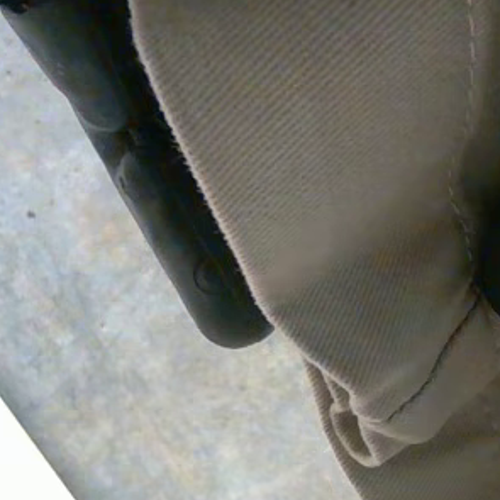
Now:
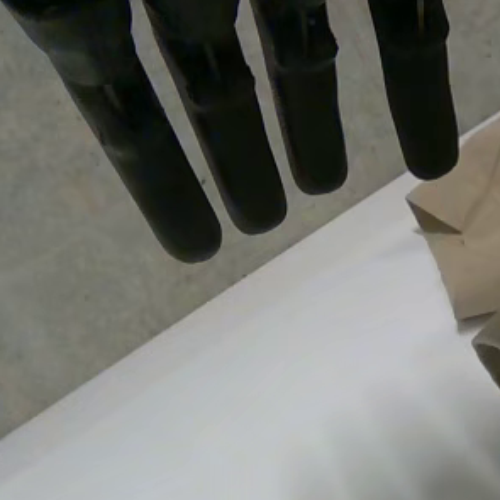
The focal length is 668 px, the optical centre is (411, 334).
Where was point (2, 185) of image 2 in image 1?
[268, 407]
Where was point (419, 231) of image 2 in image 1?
out of view
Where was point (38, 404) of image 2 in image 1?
out of view
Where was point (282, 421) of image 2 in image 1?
out of view
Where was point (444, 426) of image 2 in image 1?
out of view
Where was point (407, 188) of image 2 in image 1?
out of view
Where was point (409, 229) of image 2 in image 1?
out of view
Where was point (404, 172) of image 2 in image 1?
out of view
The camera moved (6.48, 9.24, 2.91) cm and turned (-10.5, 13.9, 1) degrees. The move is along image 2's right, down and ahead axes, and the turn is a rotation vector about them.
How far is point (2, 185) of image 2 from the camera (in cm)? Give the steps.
In image 1: (268, 407)
Lens distortion: too large to triangulate
Depth: about 59.2 cm
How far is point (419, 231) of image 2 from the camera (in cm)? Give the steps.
In image 1: out of view, so can't triangulate
Depth: about 49.3 cm
